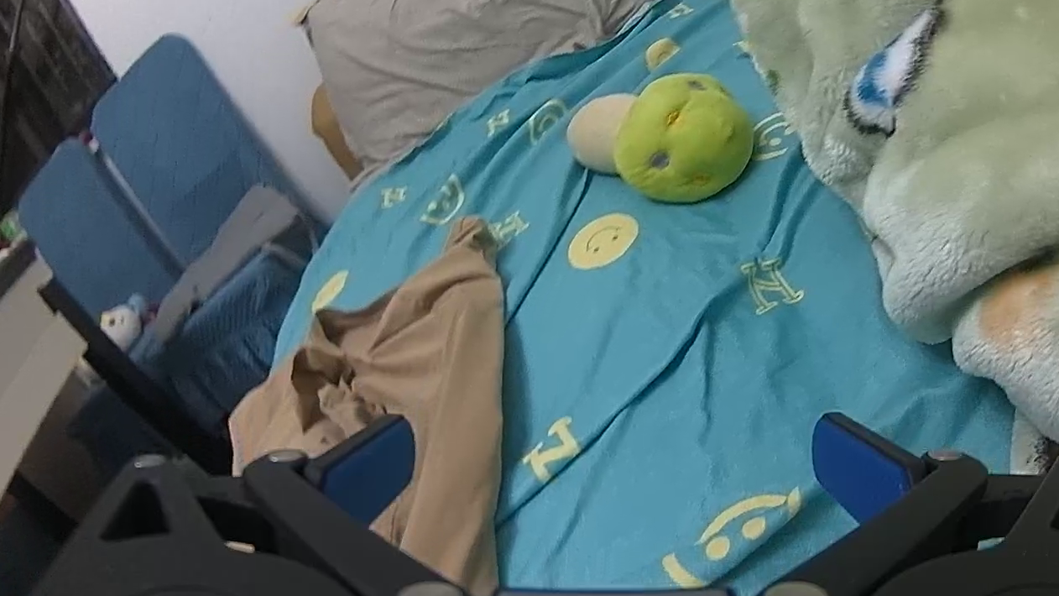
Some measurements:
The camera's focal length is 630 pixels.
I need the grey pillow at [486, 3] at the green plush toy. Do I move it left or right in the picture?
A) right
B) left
A) right
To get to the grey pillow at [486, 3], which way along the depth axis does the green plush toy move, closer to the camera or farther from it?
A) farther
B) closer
A) farther
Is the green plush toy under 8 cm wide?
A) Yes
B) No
B) No
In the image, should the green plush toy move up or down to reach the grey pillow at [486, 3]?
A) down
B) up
B) up
